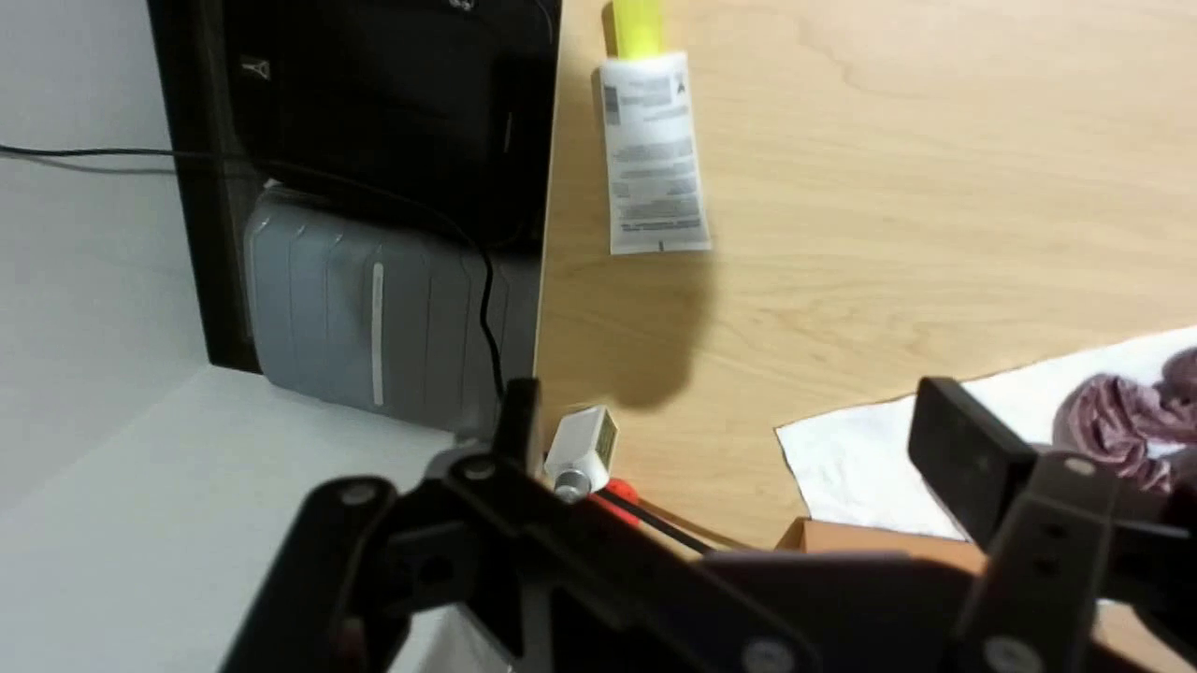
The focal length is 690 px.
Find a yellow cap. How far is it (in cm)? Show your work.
Pixel: (633, 50)
Edge pixels: (615, 30), (661, 26)
Apparent size = √((661 - 615)² + (30 - 26)²) = 46 px
Physical size ≈ 2.1 cm
Distance = focal length · physical size / apparent size = 690 · 2.1 / 46 = 31.5 cm
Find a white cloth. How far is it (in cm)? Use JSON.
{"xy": [858, 478], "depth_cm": 41.1}
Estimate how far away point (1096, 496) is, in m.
0.109
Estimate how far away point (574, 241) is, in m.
0.373
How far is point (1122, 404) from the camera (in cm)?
35.6
